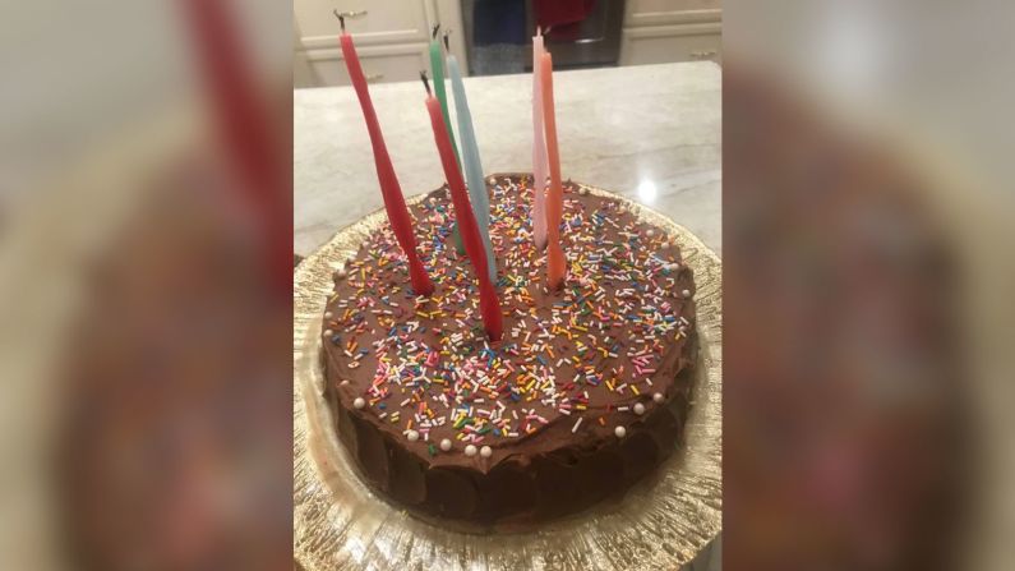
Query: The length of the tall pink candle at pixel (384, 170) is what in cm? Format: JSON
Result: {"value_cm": 17.4}
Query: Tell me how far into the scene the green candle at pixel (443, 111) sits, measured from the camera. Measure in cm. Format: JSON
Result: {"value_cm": 43.7}
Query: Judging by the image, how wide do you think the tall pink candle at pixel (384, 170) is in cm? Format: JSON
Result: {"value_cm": 1.0}
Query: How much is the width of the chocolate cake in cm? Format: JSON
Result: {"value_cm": 23.0}
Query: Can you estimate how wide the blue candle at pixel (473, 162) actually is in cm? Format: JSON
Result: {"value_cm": 1.1}
